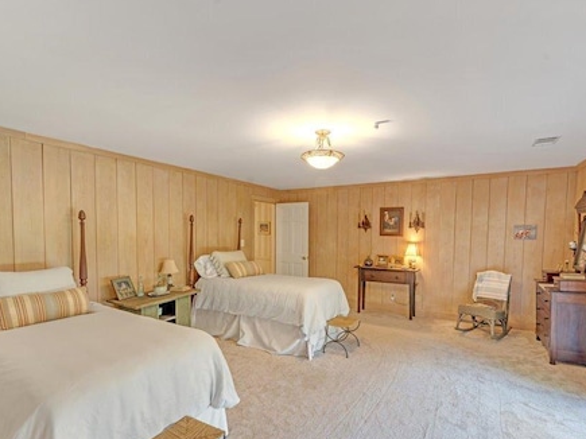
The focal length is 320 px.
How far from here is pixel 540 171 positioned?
4464mm

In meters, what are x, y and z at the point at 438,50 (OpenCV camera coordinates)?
(0.74, -0.84, 1.63)

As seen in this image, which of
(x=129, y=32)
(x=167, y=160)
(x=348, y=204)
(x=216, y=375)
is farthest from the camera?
(x=348, y=204)

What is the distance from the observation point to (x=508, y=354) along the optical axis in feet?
11.7

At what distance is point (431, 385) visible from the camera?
2.88 metres

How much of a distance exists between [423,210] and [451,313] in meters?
1.76

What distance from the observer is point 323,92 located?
2.12 m

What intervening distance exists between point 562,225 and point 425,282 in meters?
2.06

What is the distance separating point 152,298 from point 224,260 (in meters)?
1.27

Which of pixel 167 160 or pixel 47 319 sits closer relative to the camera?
pixel 47 319

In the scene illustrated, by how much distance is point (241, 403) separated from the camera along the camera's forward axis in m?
2.65

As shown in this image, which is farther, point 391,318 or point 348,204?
point 348,204

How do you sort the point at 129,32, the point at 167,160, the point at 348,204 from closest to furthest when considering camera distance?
1. the point at 129,32
2. the point at 167,160
3. the point at 348,204

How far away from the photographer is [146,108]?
8.19 feet

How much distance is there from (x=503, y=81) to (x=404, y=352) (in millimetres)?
3011

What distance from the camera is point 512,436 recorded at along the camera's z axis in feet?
6.99

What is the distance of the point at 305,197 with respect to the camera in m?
6.64

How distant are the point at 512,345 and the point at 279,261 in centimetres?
425

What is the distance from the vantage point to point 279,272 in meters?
6.73

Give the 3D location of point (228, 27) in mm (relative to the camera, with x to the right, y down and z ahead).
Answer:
(-282, -848, 1496)

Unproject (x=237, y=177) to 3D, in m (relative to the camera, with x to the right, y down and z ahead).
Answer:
(-0.91, -0.68, 5.47)

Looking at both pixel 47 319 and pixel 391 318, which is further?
pixel 391 318

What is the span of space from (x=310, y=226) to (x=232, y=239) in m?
1.71
